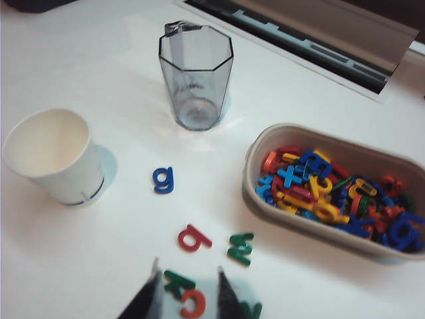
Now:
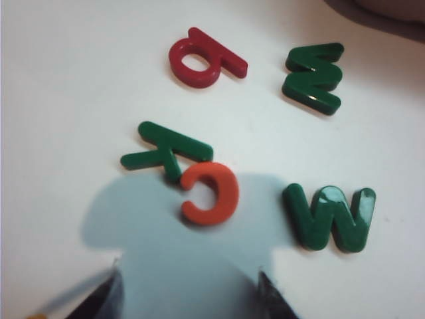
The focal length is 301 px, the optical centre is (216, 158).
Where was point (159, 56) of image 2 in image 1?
[174, 236]
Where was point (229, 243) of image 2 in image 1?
out of view
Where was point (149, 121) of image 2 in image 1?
[168, 271]
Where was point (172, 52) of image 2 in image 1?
[179, 236]
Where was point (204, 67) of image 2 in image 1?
[193, 243]
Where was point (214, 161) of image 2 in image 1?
[195, 288]
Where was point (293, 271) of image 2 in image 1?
out of view
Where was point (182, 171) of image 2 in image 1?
[182, 293]
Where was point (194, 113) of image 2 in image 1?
[188, 264]
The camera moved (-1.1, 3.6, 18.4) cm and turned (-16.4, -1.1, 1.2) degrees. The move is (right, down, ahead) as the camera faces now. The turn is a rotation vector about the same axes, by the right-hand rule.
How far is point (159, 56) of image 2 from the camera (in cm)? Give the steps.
Match in image 1: (174, 236)
Lens distortion: small
With the camera's turn undone = (174, 236) rotated by (16.4, 1.1, -1.2) degrees = (182, 149)
Shift in y = 149 - 56 = 93 px
Pixels from centre = 149 - 158 = -9 px
Depth = (focal length × move down - pixels from centre × move ahead) / shift = (301 × 3.6 - (-9) × 18.4) / 93 = (1083.6 - (-165.6)) / 93 = 1249.2 / 93 = 13.4 cm
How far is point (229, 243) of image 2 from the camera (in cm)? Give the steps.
Match in image 1: out of view, so can't triangulate
Estimated depth ≈ 11.0 cm
